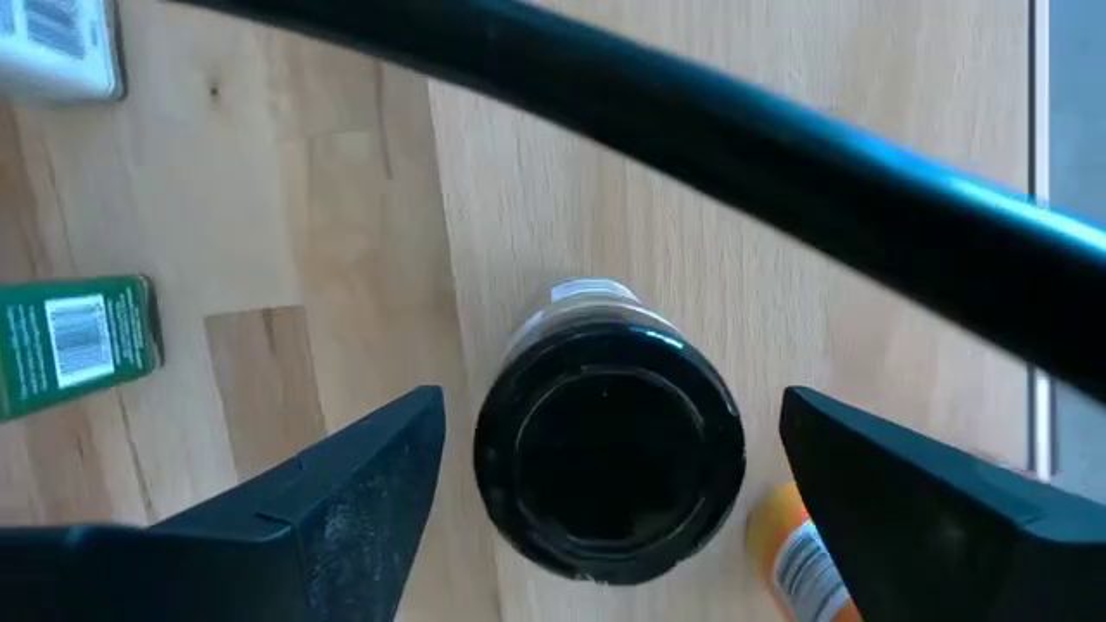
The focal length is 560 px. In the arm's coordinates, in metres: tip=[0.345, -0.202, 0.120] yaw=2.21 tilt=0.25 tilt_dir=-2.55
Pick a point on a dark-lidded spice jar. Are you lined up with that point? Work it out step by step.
Dark-lidded spice jar: pixel (609, 446)
Where the gripper would land: (618, 408)
Offset right in the image ≈ -0.004 m
Offset up in the image ≈ -0.001 m
Image right, in the arm's axes = (cos(yaw), sin(yaw)) = (cos(2.21), sin(2.21)) = (-0.597, 0.803)
Image up, in the arm's axes = (-sin(yaw), cos(yaw)) = (-0.803, -0.597)
Move = offset right · image right + offset up · image up = -0.004 · (-0.597, 0.803) + (-0.001) · (-0.803, -0.597) = (0.003, -0.003) m
Target = tip + move = (0.345, -0.202) + (0.003, -0.003) = (0.348, -0.205) m
Length of the move = √(0.003² + (-0.003)²) = 0.004 m
Lined up (within 0.02 m)? 0.004 < 0.02, so yes
